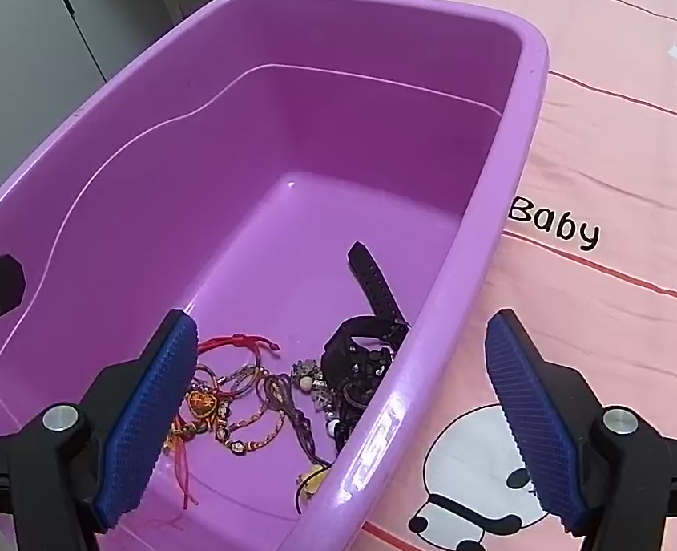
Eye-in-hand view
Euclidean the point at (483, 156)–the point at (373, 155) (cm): 10
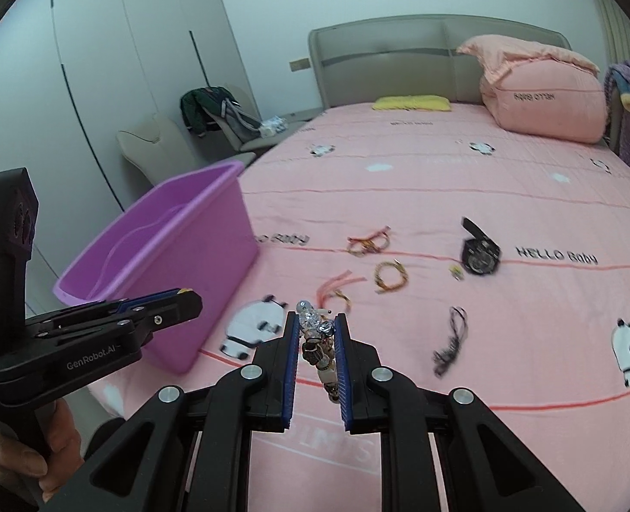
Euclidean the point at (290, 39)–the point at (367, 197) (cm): 190
